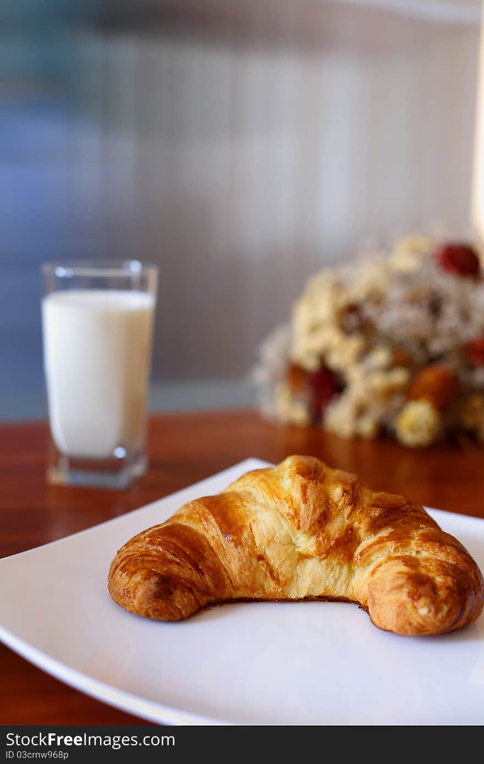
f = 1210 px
Operator: Would you mind estimating how wide the drinking glass at x=98, y=370 is?
Options: 13 centimeters | 6 centimeters | 4 centimeters | 9 centimeters
Robot: 6 centimeters
Operator: Decide: the drinking glass at x=98, y=370 or the golden brown croissant at x=301, y=554, larger in actual size.
Options: the drinking glass | the golden brown croissant
Robot: the golden brown croissant
Operator: Let me check the distance from the drinking glass at x=98, y=370 to the golden brown croissant at x=301, y=554.
Options: 21 centimeters | 13 centimeters
Robot: 21 centimeters
